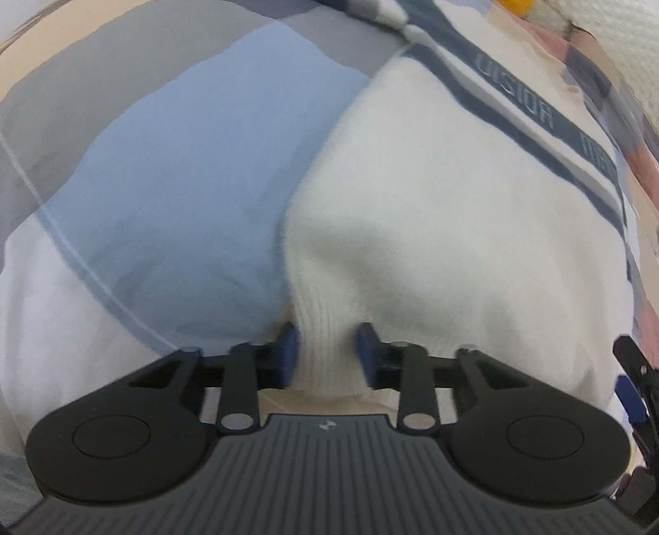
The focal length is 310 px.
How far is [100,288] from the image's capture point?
134mm

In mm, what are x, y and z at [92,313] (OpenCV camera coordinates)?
(-129, 29, 129)

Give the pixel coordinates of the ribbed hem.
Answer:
(325, 354)

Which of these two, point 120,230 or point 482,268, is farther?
point 482,268

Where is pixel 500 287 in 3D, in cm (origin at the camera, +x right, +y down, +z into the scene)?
(10.8, 1.7, 17.7)

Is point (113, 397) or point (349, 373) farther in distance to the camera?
point (349, 373)

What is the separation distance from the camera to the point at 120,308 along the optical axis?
135 mm

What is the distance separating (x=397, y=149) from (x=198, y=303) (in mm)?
161

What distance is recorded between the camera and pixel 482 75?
297mm

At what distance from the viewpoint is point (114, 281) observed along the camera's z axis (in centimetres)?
13.8

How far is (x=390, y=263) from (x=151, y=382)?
125mm

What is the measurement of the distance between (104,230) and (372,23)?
1.163 feet

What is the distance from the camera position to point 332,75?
0.770 feet

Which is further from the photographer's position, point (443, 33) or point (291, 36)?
point (443, 33)

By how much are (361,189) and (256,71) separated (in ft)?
0.469

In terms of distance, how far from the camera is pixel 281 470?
0.157 feet

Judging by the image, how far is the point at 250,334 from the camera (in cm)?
15.3

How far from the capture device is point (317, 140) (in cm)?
20.4
